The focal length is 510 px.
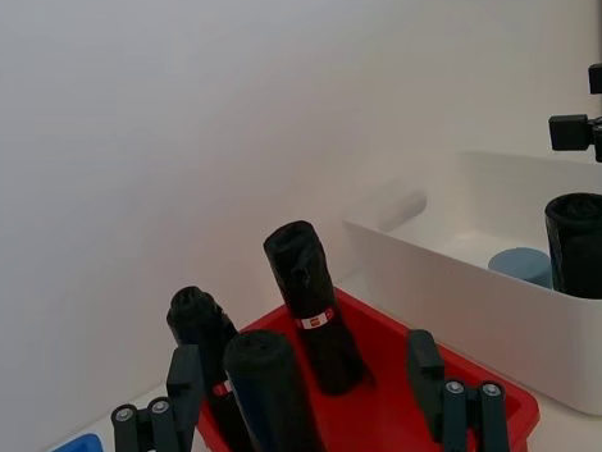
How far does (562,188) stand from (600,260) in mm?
205

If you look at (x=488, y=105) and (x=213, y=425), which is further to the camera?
(x=488, y=105)

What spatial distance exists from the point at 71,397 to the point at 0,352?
84 mm

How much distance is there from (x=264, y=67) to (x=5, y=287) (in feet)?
1.071

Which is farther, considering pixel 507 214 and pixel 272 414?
pixel 507 214

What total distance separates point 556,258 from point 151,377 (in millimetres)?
409

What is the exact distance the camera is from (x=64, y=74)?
0.428 meters

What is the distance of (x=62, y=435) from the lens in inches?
19.98

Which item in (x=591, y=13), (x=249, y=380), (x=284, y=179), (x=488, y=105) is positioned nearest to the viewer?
(x=249, y=380)

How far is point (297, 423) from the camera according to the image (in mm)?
296

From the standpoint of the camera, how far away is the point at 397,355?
426 millimetres

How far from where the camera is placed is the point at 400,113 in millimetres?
628

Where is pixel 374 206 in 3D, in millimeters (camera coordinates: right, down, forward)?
(83, -23, 575)

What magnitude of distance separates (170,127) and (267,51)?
13.0 cm

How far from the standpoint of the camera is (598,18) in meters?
0.785

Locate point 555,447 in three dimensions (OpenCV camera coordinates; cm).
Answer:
(17.7, 15.4, 36.8)

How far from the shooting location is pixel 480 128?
0.708m

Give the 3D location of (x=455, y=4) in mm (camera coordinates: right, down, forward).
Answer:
(198, -284, 633)

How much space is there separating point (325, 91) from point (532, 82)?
1.187 ft

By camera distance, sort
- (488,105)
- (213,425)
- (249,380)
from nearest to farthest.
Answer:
1. (249,380)
2. (213,425)
3. (488,105)

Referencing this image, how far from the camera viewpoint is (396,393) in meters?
0.445

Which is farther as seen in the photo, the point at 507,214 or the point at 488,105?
the point at 488,105

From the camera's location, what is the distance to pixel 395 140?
0.635 metres
